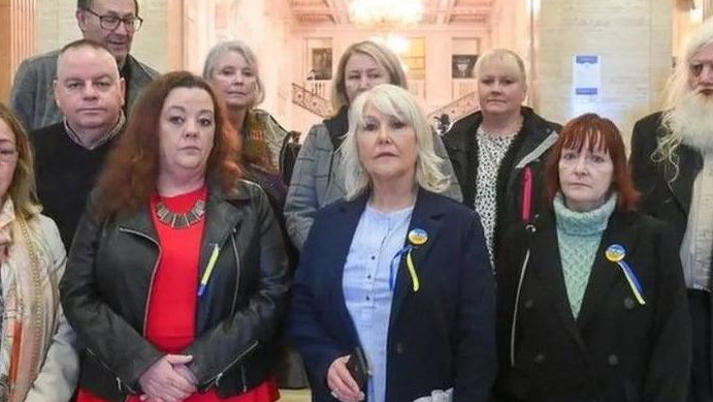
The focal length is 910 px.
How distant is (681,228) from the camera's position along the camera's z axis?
3.77 meters

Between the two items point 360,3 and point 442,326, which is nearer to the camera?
point 442,326

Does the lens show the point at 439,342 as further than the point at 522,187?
No

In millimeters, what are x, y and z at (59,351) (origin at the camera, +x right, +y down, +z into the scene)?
(-1021, 517, 3097)

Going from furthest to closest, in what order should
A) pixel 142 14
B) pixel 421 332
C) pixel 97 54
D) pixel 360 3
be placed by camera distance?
1. pixel 360 3
2. pixel 142 14
3. pixel 97 54
4. pixel 421 332

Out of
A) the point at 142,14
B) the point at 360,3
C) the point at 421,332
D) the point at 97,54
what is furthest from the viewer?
the point at 360,3

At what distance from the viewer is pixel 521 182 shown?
13.0 feet

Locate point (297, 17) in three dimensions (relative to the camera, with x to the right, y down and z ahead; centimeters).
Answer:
(-159, -497, 2450)

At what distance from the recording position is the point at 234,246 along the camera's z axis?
3020mm

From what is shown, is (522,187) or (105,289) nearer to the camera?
(105,289)

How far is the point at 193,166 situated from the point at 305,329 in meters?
0.67

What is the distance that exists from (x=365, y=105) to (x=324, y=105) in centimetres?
2076

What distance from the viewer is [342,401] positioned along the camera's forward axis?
297cm

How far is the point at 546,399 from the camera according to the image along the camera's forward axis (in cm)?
312

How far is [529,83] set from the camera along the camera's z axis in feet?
31.2

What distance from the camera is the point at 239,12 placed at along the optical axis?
16.8 m

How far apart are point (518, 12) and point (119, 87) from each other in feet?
50.3

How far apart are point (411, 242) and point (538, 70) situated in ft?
20.6

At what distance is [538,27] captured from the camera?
8.98 meters

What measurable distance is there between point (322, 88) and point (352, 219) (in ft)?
74.8

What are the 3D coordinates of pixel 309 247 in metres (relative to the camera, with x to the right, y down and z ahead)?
(-0.16, 0.16, 3.13)

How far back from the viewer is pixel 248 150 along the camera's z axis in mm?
4013

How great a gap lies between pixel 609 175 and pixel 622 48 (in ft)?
19.4
